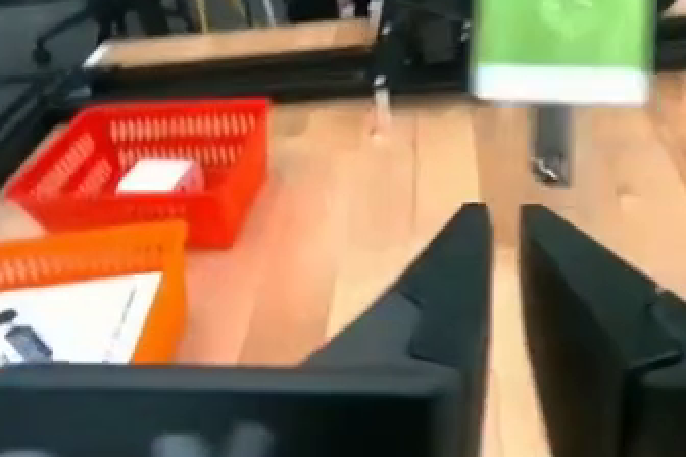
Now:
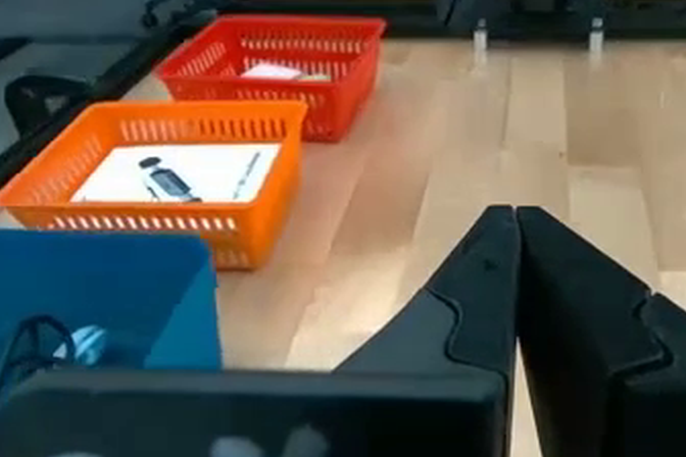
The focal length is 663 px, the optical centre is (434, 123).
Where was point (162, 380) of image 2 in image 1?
on the gripper
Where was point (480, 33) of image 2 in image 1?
[381, 91]
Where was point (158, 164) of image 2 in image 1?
[14, 319]
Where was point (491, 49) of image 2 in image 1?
[394, 107]
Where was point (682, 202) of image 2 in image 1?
hidden
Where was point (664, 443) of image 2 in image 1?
on the gripper
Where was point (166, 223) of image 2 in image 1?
hidden
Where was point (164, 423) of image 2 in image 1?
on the gripper
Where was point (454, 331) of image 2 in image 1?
on the gripper
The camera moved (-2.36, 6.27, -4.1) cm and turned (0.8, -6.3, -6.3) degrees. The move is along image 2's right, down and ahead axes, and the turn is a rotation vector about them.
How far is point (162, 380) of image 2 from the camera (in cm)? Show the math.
Same point in image 1: it moves with the camera, so can't triangulate
Estimated depth ≈ 3.5 cm
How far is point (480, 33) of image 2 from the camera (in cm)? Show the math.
Same point in image 1: (381, 91)
Lens distortion: small
Without the rotation = (381, 91) rotated by (-0.8, 6.3, 6.3) degrees = (457, 99)
Shift in y = 99 - 33 = 66 px
Pixels from centre = 99 - 123 = -24 px
Depth = (focal length * move down - pixels from centre * move ahead) / shift = (663 * 6.27 - (-24) * (-4.1)) / 66 = (4157.01 - 98.4) / 66 = 4058.61 / 66 = 61.5 cm
